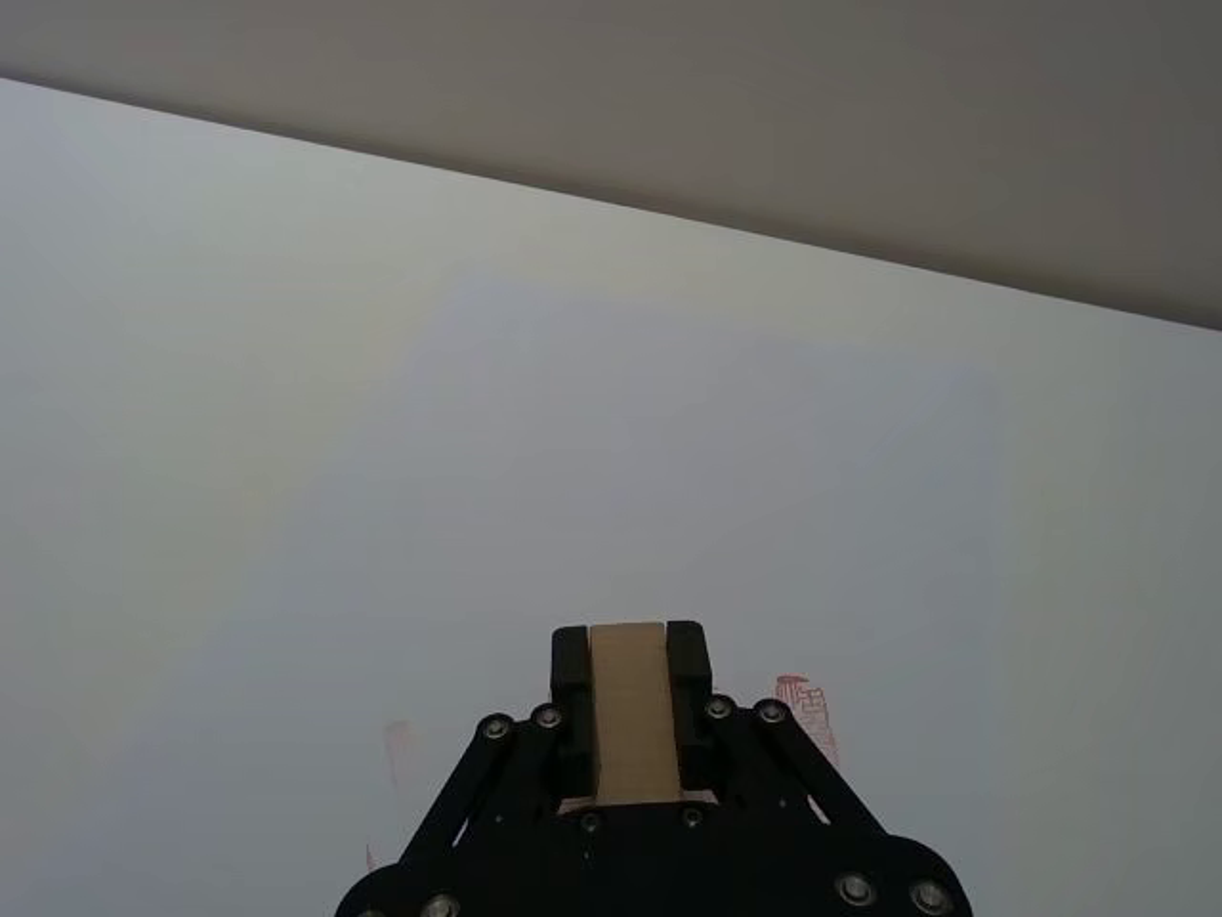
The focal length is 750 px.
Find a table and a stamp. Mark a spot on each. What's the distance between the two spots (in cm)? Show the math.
Table: pixel (134, 268), depth ≈ 27.8 cm
Stamp: pixel (629, 726), depth ≈ 14.7 cm
Gap in the image plane ≈ 21.9 cm
Depth gap = 27.8 - 14.7 = 13.1 cm
Straight-line distance = √(gap in the image plane² + depth gap²) = √(21.9² + 13.1²) = 25.5 cm
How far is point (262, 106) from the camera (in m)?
0.371
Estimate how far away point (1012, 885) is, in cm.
15.2
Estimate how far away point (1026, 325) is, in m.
0.241
